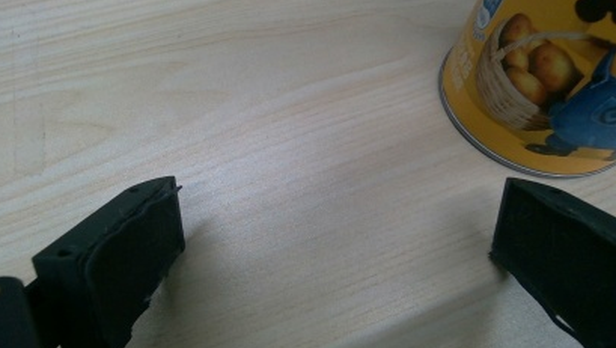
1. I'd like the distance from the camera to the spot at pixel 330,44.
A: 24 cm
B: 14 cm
B: 14 cm
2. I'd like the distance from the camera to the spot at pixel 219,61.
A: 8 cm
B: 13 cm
B: 13 cm
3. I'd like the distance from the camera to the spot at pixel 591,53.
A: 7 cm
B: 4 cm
A: 7 cm
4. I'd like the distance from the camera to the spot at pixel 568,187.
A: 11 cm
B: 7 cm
A: 11 cm
